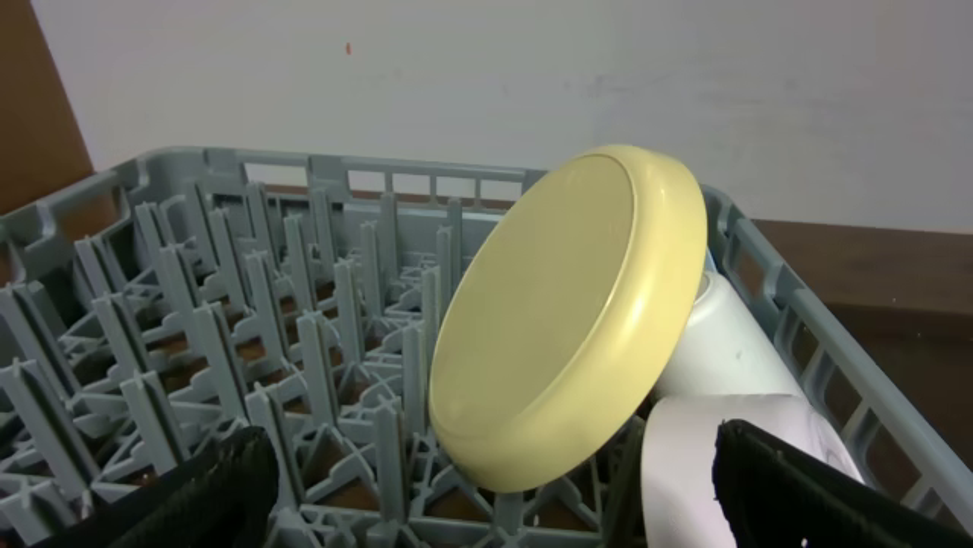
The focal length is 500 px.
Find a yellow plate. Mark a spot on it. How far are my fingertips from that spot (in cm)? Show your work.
Where the fingertips would meet: at (484, 450), depth: about 9.5 cm
Yellow plate: at (569, 312), depth: about 19.3 cm
Ahead = object depth - fingertip depth = 19.3 - 9.5 = 9.8 cm
Right of the fingertips: about 3.2 cm
Down from the fingertips: about -1.9 cm
Straight-line distance = sqrt(ahead^2 + right^2 + down^2) = sqrt(9.8^2 + 3.2^2 + (-1.9)^2) = 10.5 cm
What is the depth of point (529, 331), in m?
0.212
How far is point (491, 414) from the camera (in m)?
0.202
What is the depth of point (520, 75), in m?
0.541
